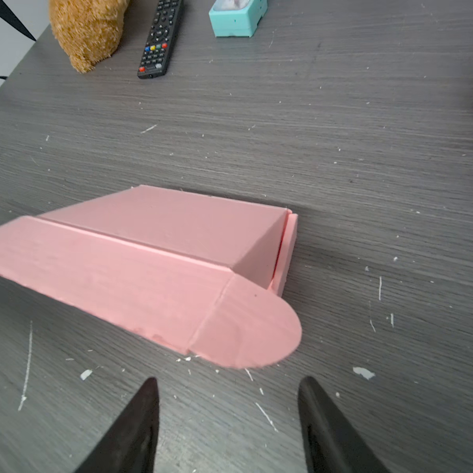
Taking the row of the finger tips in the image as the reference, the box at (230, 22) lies above it.
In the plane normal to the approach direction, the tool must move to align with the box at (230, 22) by 0.2 inches right and 6.7 inches up.
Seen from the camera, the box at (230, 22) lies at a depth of 13.7 inches.
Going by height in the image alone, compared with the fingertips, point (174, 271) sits higher.
